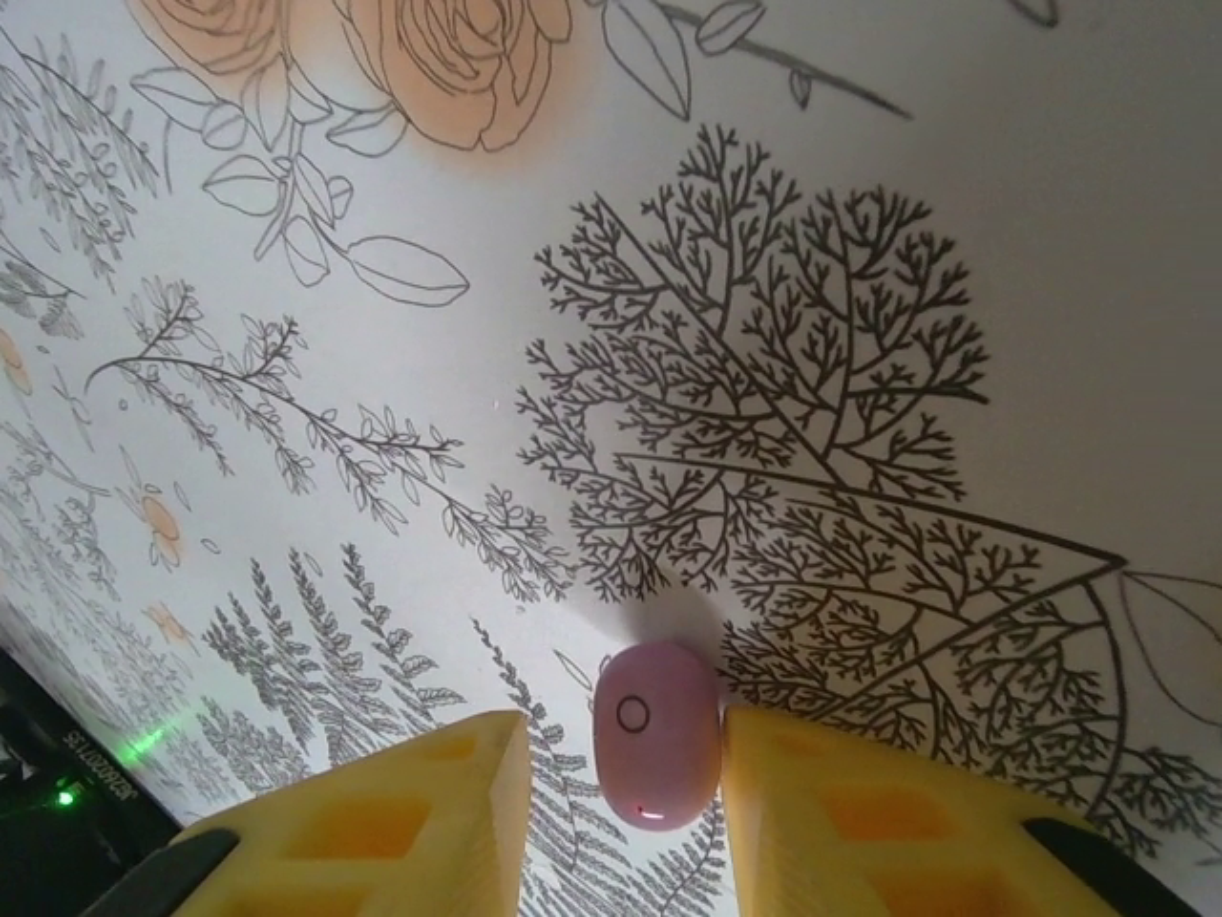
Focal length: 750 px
What is the longest dimension of the small pinkish blob?
Answer:
2.2 centimeters
I need the width of the small pinkish blob.
Answer:
1.5 centimeters
